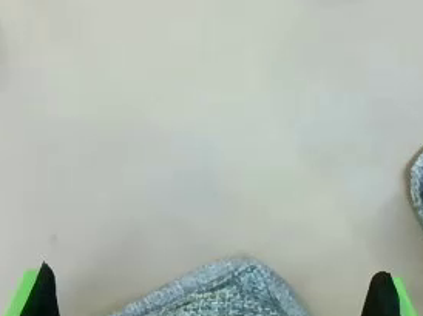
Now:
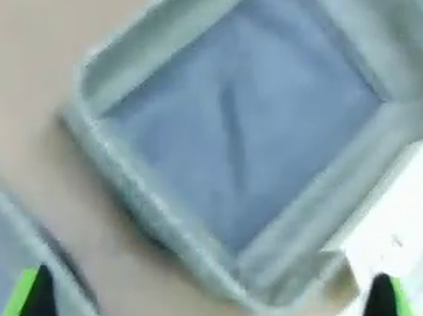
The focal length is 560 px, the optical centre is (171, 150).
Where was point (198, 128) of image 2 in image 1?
out of view
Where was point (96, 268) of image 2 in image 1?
out of view
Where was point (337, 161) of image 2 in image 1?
out of view
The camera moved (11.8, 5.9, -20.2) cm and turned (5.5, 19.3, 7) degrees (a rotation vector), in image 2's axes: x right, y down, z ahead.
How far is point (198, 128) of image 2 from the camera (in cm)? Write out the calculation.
Match in image 1: out of view, so can't triangulate
Depth ≈ 46.4 cm
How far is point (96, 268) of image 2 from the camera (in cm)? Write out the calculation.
Match in image 1: out of view, so can't triangulate
Depth ≈ 43.6 cm
